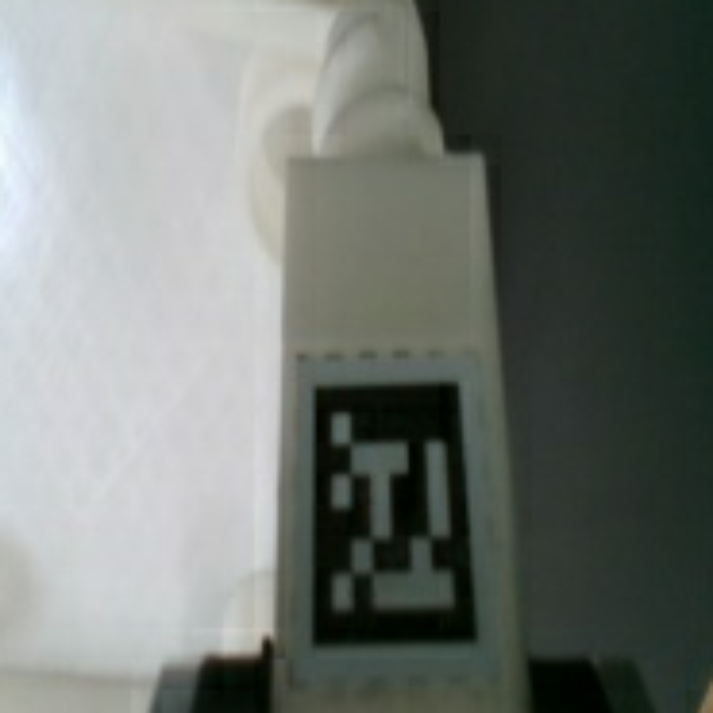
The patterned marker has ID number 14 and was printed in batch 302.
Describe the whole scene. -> A pale, block-shaped part bearing a black-and-white patterned marker runs up the middle of a slightly blurry photo, with a rounded whitish piece beyond it. A bright white surface fills the left side, and a plain dark grey area fills the right. Black parts show at the bottom on either side of the block.
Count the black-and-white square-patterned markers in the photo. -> Just one.
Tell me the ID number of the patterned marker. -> The patterned marker's ID number is 14.
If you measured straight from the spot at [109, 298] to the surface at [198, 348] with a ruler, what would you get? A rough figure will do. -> 3 cm
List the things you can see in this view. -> There is a pale block-shaped part with a black-and-white marker on it, a rounded whitish piece behind it, a shiny white surface, a dark grey area and some black parts at the bottom edge.
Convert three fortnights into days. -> Three fortnights are 42 days.
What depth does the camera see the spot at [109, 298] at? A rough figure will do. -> 18 cm
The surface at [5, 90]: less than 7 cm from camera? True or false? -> False
